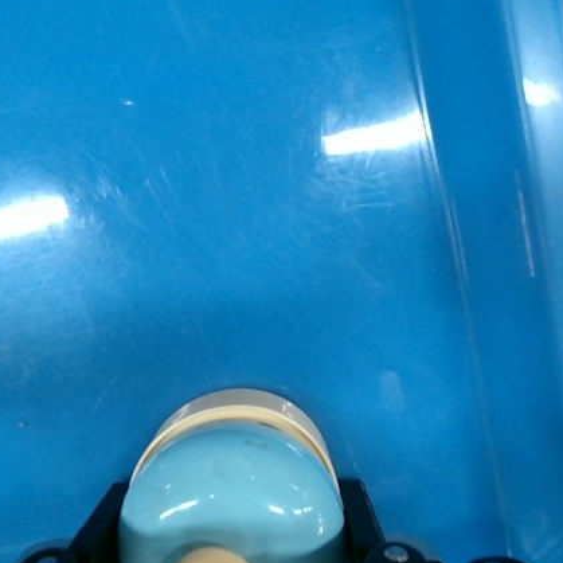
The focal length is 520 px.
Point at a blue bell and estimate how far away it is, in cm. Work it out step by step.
Position in the image: (234, 535)
Edge pixels: (121, 511), (343, 511)
Span in the image = 343 - 121 = 222 px
True span ≈ 5.3 cm
Distance = focal length * true span / span in the image = 520 * 5.3 / 222 = 12.4 cm
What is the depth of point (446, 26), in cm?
12.5
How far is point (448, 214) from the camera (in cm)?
14.0
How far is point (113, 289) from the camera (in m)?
0.147
